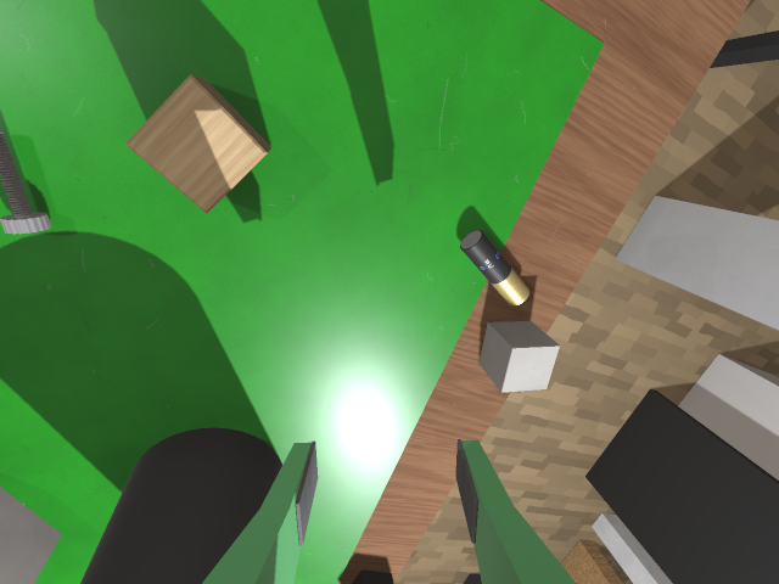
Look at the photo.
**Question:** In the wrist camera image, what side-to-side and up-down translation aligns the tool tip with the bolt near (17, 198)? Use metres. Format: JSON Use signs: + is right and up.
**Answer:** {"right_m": -0.144, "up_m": 0.096}

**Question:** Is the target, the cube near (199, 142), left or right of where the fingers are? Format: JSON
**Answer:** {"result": "left"}

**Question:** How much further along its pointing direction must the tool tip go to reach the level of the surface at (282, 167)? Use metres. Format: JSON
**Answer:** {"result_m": 0.061}

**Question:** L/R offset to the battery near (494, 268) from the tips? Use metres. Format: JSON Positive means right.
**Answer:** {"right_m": 0.059}

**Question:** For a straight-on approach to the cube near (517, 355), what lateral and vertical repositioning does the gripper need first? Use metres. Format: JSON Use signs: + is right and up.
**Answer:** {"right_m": 0.074, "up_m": 0.009}

